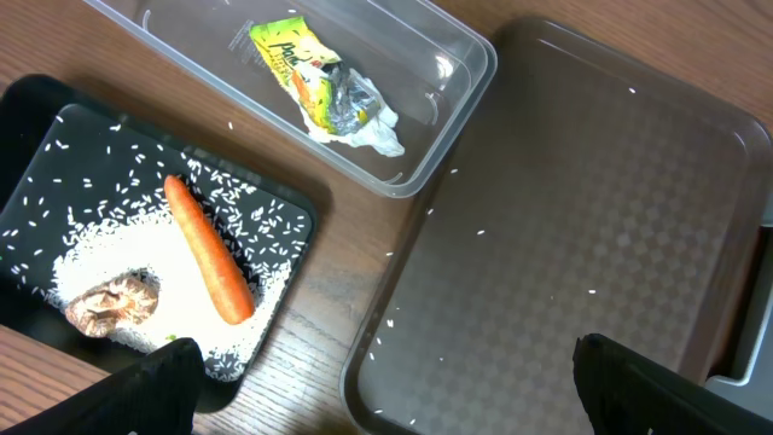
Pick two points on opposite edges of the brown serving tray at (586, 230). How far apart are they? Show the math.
Physical span ≈ 29.1 cm
Edge pixels: (426, 210), (715, 346)
Apparent span = √((715 - 426)² + (346 - 210)²) = 319 px
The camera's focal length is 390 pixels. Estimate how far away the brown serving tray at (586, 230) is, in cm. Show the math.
Depth = focal length × physical span / apparent span = 390 × 29.1 / 319 = 35.6 cm
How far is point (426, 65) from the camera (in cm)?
35.1
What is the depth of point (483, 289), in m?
0.353
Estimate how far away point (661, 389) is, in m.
0.068
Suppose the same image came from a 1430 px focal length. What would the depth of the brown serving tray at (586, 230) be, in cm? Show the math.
Depth = focal length × physical span / apparent span = 1430 × 29.1 / 319 = 130.4 cm
